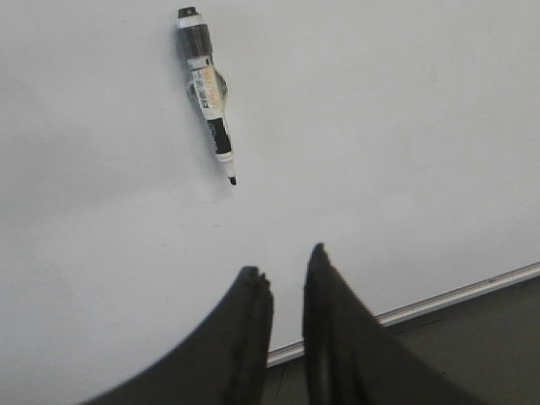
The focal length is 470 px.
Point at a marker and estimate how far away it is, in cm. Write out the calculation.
Location: (208, 91)
Opposite edges: (185, 8), (234, 172)
Span in the image = sqrt((234 - 185)^2 + (172 - 8)^2) = 171 px
Real span: about 12.7 cm
Depth = focal length * real span / span in the image = 470 * 12.7 / 171 = 34.9 cm
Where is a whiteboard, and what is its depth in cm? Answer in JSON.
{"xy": [414, 127], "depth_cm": 42.7}
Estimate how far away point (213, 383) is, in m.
0.067
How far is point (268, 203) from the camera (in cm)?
42.6
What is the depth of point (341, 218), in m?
0.448
